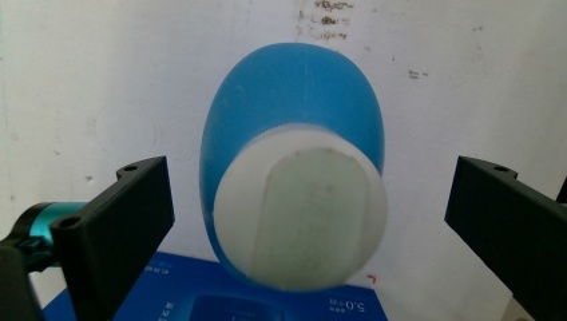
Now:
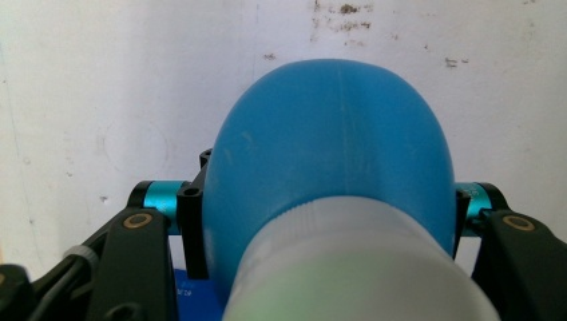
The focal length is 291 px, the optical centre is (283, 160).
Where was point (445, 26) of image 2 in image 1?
[410, 42]
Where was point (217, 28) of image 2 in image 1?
[210, 27]
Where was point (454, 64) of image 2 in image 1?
[416, 76]
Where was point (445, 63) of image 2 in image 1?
[409, 74]
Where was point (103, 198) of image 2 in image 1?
[88, 178]
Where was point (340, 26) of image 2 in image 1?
[320, 34]
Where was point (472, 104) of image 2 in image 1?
[431, 112]
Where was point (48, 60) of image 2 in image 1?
[47, 42]
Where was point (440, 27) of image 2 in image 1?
[405, 43]
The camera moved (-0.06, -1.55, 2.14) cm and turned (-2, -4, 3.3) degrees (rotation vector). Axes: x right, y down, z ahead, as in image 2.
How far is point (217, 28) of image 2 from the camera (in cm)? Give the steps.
Same point in image 1: (210, 27)
Lens distortion: small
Corrected for the turn = (210, 27) rotated by (2, 4, -3.3) degrees = (222, 21)
Shift in y = 21 - 28 = -7 px, too small to triangulate
Depth ≈ 19.8 cm
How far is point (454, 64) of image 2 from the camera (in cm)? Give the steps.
Same point in image 1: (416, 76)
Lens distortion: small
Corrected for the turn = (416, 76) rotated by (2, 4, -3.3) degrees = (437, 53)
Shift in x = 437 - 454 = -17 px
Pixels from centre = 437 - 283 = 154 px
Depth = (focal length · move right - pixels from centre · move ahead) / shift = (291 · (-0.06) - 154 · 2.14) / (-17) = (-17.46 - 329.56) / (-17) = -347.02 / (-17) = 20.4 cm
